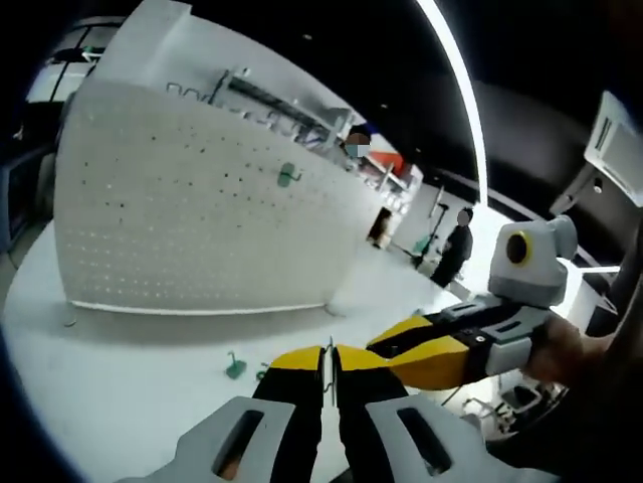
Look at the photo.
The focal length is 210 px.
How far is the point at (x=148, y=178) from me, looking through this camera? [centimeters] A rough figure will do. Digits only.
21
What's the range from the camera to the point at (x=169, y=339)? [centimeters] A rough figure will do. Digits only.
27
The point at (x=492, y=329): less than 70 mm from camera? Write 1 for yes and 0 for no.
0
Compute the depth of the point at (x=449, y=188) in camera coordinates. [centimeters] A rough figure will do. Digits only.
494
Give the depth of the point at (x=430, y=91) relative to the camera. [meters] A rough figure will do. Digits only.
1.98
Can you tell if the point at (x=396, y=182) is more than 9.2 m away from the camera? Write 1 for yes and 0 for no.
0
